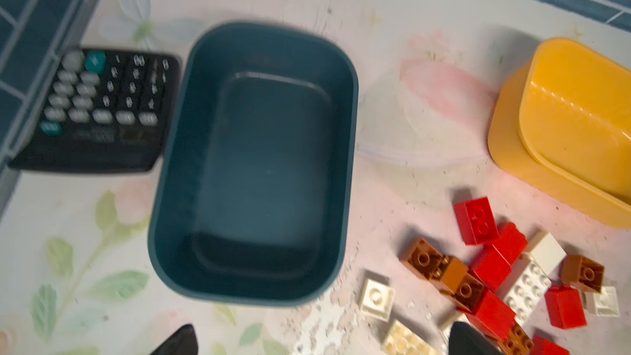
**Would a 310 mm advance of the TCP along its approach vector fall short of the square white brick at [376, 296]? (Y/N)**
N

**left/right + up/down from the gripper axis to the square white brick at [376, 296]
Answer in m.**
0.059 m right, 0.151 m down

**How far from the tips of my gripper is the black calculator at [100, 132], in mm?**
290 mm

